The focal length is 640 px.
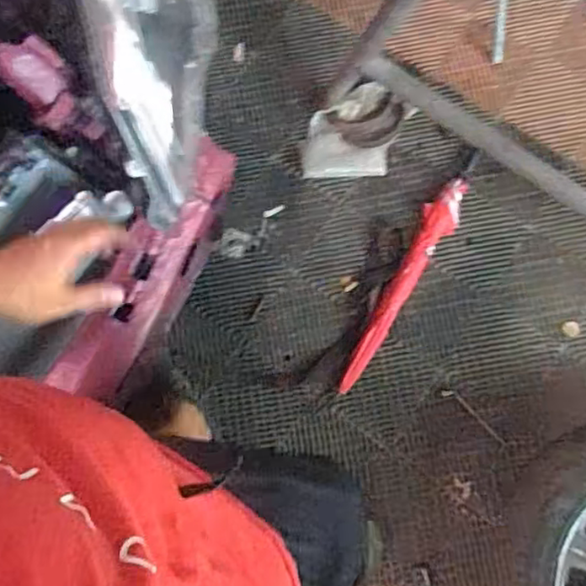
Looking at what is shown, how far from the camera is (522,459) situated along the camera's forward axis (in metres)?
1.46

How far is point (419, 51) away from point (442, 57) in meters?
0.07

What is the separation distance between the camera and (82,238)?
0.61 meters

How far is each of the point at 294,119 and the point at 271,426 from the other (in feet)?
2.44

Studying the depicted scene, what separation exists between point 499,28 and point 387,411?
1.00 meters

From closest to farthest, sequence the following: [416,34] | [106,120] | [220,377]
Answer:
1. [106,120]
2. [220,377]
3. [416,34]

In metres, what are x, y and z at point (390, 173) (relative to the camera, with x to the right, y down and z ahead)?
(0.238, -0.295, 1.537)

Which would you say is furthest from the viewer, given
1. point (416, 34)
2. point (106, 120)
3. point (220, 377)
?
point (416, 34)

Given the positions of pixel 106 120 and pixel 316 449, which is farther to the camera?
pixel 316 449

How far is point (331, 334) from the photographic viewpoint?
1521 millimetres

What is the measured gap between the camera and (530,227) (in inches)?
60.06

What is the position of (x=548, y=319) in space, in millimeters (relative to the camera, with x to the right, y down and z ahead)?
(596, 58, 1509)

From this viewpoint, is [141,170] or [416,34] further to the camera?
[416,34]

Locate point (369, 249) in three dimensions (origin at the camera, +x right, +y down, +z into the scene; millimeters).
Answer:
(184, -107, 1537)

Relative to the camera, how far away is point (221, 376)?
149.3 centimetres

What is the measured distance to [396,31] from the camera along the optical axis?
167.7cm

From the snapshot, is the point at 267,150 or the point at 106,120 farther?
the point at 267,150

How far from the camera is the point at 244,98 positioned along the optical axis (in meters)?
1.57

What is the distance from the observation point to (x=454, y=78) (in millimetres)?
1603

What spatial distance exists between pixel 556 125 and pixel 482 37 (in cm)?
29.9

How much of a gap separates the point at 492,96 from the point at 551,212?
0.33m

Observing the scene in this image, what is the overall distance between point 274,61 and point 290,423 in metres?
0.90

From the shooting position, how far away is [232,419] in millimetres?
1505
